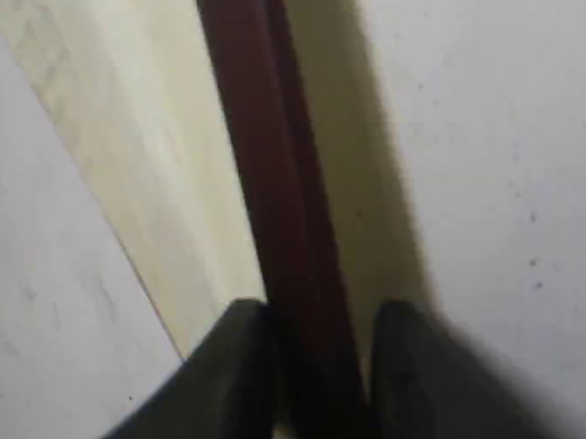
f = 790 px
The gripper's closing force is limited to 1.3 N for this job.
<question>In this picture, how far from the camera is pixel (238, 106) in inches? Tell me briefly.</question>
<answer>About 4.4 inches.</answer>
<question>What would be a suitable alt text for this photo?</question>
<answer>A blurry close-up of a long dark maroon strip over a pale yellow sheet on a speckled white surface, with dark gripper fingers at the bottom.</answer>
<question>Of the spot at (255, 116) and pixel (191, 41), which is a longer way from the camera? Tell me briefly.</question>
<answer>The farther one is pixel (191, 41).</answer>
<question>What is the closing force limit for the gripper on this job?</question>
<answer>The closing force limit is 1.3 N.</answer>
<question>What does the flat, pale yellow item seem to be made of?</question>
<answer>It seems to be made of paper or thin card.</answer>
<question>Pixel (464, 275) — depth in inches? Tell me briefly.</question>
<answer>Around 4.8 inches.</answer>
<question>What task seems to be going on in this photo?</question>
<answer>A gripper seems to be grasping, or about to grasp, a long dark maroon strip.</answer>
